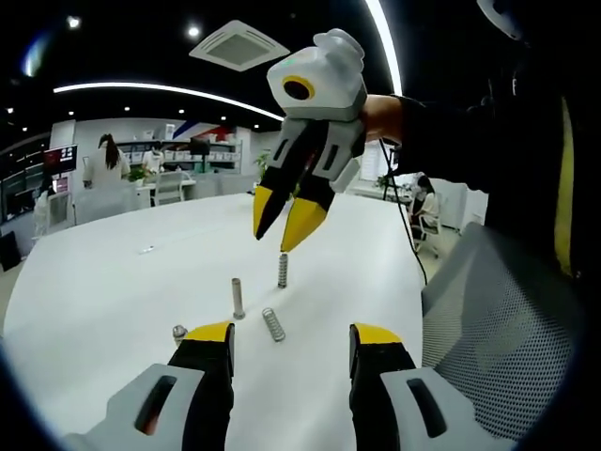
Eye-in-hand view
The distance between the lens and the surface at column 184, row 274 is 32 cm.
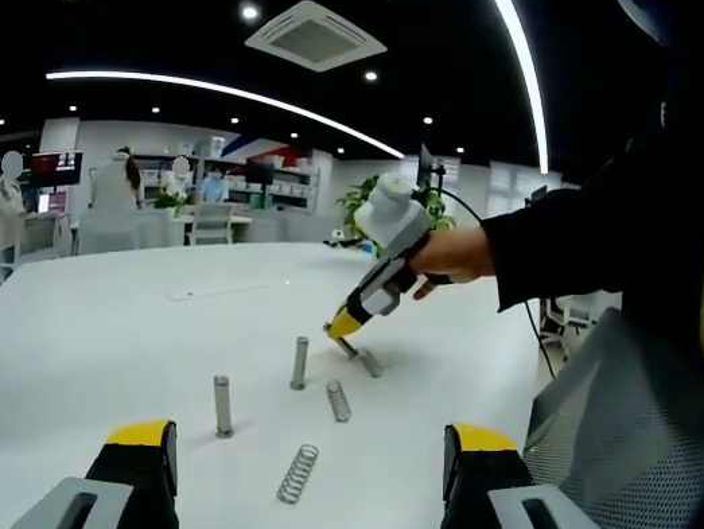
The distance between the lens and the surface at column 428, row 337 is 48 cm.
